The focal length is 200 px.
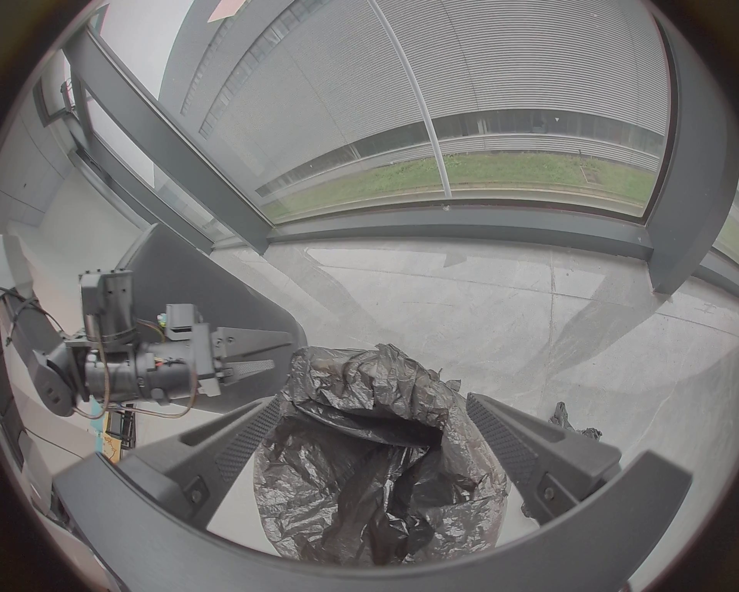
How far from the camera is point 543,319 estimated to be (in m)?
0.304

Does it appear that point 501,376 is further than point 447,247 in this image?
No

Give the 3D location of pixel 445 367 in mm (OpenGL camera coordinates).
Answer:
(144, -134, -352)

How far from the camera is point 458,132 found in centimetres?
29.8

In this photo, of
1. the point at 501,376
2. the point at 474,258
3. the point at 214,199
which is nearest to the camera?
the point at 501,376

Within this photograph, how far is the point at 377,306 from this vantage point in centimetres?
48.8

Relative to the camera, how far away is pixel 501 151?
29.1 cm

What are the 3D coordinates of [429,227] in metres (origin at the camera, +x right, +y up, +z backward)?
(0.151, 0.175, -0.477)

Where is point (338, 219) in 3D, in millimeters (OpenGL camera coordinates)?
(-109, 274, -672)

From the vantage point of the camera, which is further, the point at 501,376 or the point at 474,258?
the point at 474,258

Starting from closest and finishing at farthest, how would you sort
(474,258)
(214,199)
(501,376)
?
(501,376) → (474,258) → (214,199)

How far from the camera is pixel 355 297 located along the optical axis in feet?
1.746

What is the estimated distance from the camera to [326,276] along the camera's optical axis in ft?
2.053

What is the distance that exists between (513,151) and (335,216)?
22.88 inches

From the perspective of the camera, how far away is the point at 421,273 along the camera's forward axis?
474 mm

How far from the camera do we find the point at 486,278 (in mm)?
394

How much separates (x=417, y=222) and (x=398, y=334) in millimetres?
288

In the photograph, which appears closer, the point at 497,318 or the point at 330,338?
the point at 497,318

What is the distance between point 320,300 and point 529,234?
1.860 feet

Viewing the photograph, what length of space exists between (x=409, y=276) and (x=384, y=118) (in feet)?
1.190

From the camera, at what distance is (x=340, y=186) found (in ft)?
1.849

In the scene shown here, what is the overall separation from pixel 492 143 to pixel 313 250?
0.649 metres

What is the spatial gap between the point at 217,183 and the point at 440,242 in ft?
3.175
